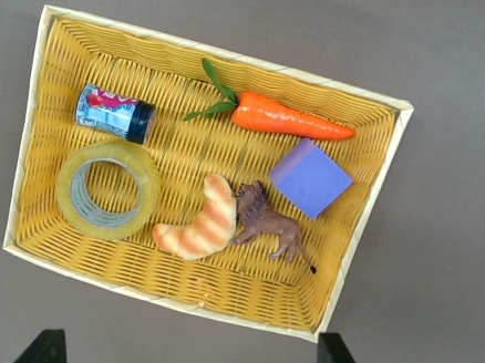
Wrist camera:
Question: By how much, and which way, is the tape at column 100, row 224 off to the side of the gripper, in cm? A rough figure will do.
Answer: 13 centimeters left.

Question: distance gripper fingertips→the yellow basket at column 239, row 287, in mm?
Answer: 374 millimeters.

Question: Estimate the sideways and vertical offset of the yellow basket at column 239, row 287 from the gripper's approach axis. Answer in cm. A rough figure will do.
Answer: 3 centimeters right; 11 centimeters down.

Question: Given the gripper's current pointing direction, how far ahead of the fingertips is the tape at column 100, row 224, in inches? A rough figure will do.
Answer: 13 inches.

